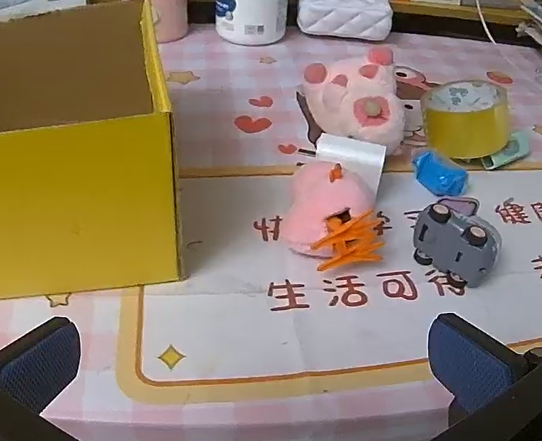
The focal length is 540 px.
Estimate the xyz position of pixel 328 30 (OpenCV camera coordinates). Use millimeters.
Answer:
(79, -254, 687)

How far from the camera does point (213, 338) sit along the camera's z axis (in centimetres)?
30.9

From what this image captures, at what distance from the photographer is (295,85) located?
578 mm

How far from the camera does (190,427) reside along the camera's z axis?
26.3 cm

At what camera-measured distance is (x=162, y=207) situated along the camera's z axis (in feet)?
0.986

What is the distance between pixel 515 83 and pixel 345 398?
0.537m

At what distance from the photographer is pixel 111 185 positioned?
0.923 ft

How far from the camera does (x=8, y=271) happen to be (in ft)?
0.986

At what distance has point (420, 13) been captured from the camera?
76.6 cm

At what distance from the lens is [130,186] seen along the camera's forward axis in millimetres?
286

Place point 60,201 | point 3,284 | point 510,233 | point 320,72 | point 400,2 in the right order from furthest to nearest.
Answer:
point 400,2 > point 320,72 > point 510,233 > point 3,284 > point 60,201

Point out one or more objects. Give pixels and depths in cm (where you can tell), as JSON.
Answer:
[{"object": "pink pig plush", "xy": [356, 101], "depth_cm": 43.2}, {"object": "yellow box", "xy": [3, 220], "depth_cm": 27.6}, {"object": "white charger", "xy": [352, 155]}, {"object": "grey toy car", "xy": [456, 245], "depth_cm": 34.3}, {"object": "tape roll", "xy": [465, 119], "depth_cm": 44.2}]

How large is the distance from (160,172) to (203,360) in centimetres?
10.8

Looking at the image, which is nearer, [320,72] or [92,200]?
[92,200]

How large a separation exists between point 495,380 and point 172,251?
0.801 ft

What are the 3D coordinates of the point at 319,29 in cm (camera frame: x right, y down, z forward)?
(6.6, -25.4, 68.5)

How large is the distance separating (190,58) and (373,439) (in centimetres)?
49.5

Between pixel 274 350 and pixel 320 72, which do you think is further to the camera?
pixel 320 72
